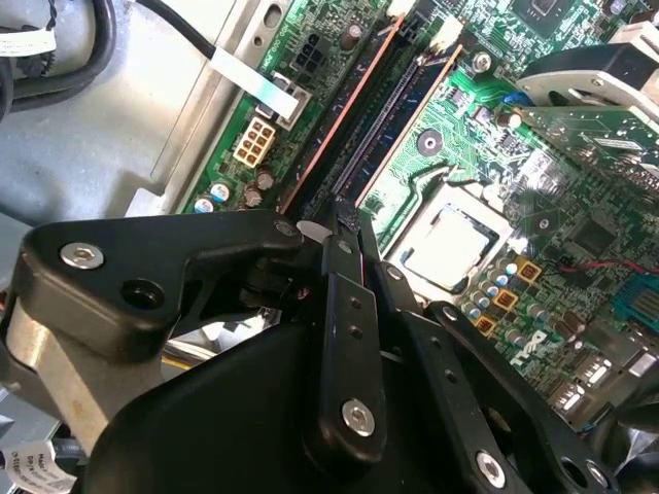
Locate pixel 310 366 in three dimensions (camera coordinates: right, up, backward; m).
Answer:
(-0.003, -0.023, -0.077)

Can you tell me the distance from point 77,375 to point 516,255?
19.9 cm

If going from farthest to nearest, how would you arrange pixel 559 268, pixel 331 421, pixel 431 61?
1. pixel 559 268
2. pixel 431 61
3. pixel 331 421

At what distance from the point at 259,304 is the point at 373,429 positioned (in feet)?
0.172

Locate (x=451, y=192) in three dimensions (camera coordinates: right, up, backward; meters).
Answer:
(0.058, 0.025, -0.191)

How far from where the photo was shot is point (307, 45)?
16.3 cm

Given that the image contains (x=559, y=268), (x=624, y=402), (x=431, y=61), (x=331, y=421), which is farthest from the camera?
(x=559, y=268)

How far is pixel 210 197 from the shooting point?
0.177 m

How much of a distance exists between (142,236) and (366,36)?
0.417 feet

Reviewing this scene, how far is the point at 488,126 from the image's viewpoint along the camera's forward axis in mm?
185

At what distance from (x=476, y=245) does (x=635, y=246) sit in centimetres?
9.4

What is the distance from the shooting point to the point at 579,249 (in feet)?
0.702

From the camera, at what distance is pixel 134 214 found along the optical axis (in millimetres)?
187

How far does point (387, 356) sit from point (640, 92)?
106mm

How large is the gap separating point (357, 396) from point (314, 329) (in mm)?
22

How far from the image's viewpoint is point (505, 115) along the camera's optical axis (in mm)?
178

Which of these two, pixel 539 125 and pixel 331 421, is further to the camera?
pixel 539 125

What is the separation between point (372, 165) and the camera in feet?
0.569

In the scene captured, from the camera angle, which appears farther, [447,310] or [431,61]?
[431,61]

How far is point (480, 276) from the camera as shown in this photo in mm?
207

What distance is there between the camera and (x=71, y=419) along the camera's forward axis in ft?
0.207

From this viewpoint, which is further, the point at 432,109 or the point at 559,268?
the point at 559,268

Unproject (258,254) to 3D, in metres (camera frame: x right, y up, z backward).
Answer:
(-0.017, -0.002, -0.102)
